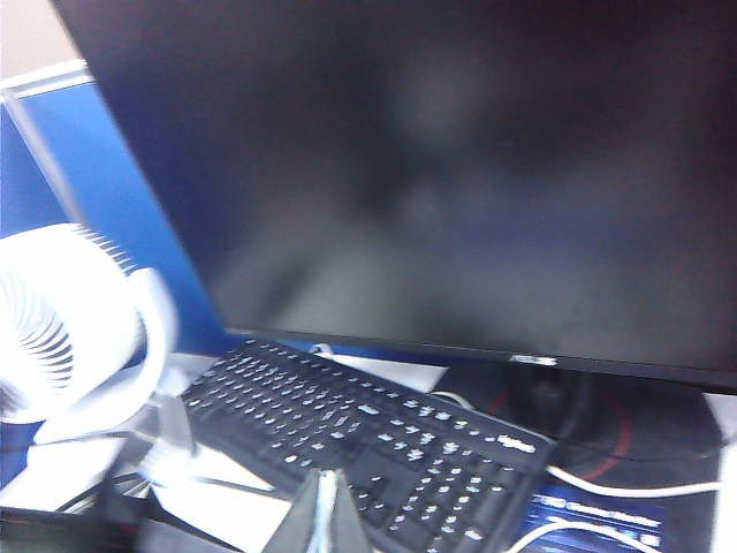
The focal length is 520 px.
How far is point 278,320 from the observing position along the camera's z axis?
1.605 ft

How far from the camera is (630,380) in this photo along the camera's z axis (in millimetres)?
517

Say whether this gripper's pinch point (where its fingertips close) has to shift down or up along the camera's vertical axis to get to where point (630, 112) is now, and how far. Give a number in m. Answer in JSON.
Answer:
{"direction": "up", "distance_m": 0.119}

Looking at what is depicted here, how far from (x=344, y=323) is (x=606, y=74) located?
0.912 ft

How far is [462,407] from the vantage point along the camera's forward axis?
50.0 centimetres

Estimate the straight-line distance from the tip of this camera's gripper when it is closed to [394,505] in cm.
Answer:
37.6

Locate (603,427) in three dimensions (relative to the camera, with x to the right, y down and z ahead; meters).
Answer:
(0.207, 0.138, 0.476)

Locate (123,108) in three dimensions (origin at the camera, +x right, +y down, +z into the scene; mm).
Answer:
(-191, -126, 401)

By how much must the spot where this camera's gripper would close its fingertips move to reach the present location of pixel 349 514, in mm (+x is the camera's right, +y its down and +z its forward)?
(5, 1, -13)

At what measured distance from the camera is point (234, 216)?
0.425 m

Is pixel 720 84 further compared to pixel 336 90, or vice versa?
pixel 336 90

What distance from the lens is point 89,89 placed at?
1.987ft

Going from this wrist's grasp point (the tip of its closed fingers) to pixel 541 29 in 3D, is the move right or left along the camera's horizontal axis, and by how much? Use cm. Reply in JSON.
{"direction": "right", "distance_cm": 9.1}

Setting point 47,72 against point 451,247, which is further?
point 47,72

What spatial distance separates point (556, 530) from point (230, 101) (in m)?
0.404

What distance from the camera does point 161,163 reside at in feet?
1.381

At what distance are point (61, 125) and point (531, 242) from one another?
2.001ft

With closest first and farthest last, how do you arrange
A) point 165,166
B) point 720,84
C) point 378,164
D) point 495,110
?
1. point 720,84
2. point 495,110
3. point 378,164
4. point 165,166

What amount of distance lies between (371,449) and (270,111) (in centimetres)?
31.5

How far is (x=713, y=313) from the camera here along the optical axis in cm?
31.2

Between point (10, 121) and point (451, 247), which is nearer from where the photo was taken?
point (451, 247)

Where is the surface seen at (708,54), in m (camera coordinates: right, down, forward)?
(0.151, -0.100, 0.238)

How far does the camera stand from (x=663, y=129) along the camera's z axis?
0.865ft

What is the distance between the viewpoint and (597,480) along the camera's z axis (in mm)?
438

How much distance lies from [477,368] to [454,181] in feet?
1.028

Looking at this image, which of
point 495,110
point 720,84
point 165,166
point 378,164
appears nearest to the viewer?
point 720,84

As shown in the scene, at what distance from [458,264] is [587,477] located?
22.7 centimetres
